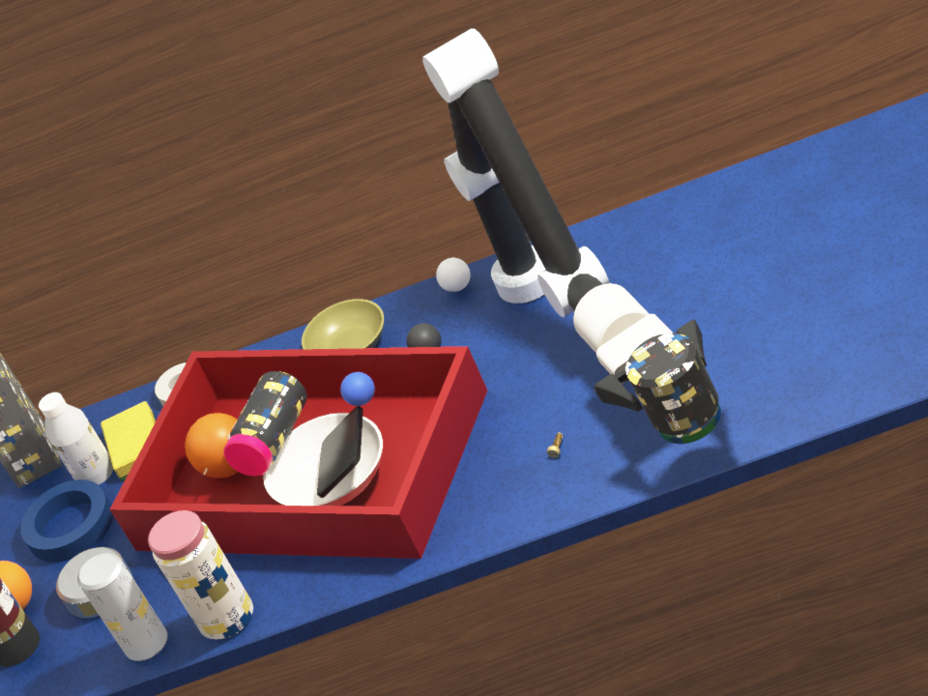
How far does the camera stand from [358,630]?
3.494m

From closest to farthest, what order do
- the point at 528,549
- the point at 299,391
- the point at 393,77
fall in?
the point at 528,549 → the point at 299,391 → the point at 393,77

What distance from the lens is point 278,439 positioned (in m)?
2.589

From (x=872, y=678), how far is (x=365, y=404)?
894mm

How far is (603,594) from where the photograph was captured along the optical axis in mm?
3383

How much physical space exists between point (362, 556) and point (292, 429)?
256mm

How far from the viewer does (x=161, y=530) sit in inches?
95.42

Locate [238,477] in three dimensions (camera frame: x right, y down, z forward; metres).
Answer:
(-0.272, 0.156, 2.679)

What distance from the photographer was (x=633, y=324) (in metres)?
2.447

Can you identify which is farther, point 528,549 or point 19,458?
point 19,458

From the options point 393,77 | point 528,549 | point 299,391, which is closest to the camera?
point 528,549

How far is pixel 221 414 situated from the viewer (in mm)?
2662

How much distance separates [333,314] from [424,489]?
398 mm

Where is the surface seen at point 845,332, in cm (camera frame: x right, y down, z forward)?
(43.3, -1.8, 252.6)

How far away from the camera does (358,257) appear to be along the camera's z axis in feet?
13.747

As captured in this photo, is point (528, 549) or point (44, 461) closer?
point (528, 549)

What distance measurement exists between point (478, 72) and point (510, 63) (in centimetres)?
208.8

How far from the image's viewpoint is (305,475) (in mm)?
2634

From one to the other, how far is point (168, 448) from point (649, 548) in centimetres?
98.7

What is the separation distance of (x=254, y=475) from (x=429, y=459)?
0.736ft

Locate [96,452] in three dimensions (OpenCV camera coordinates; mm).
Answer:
(-453, 129, 2737)

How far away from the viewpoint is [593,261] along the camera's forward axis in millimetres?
2535
